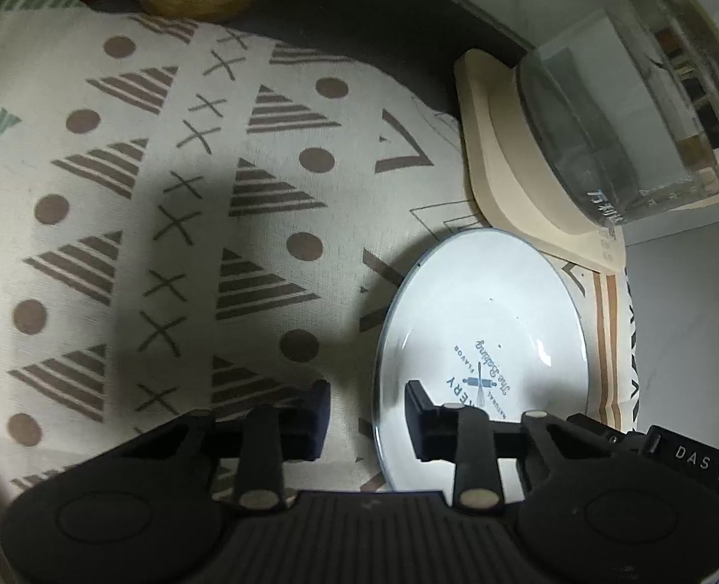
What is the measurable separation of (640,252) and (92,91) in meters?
1.056

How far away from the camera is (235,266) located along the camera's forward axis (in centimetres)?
15.3

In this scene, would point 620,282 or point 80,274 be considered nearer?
point 80,274

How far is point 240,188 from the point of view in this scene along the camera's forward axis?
159mm

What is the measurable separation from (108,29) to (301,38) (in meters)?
0.111

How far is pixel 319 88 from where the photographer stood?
0.591ft

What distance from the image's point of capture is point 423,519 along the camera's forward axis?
0.053 meters

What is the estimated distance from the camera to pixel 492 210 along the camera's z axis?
214mm

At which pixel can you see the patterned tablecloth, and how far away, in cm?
[181, 175], 14.6 cm

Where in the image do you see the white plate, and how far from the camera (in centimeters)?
(480, 326), 20.9 centimeters

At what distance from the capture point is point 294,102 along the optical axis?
0.573ft

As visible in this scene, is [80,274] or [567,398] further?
[567,398]

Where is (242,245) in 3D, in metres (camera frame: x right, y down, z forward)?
(-0.050, -0.020, 0.156)

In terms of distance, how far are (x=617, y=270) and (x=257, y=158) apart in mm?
315

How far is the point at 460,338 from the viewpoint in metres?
0.201

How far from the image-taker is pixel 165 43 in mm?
144

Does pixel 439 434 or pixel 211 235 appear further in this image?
pixel 211 235

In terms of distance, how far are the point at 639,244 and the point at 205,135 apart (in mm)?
996

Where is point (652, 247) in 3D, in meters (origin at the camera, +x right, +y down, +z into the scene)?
(0.730, -0.115, 0.732)
